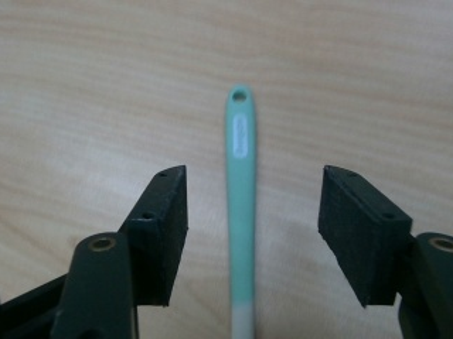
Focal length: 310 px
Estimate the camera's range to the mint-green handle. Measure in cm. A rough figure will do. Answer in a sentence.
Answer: The depth of the mint-green handle is 16 cm.
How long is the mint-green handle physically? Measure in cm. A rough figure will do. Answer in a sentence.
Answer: Judging from the image, the mint-green handle is about 11 cm long.
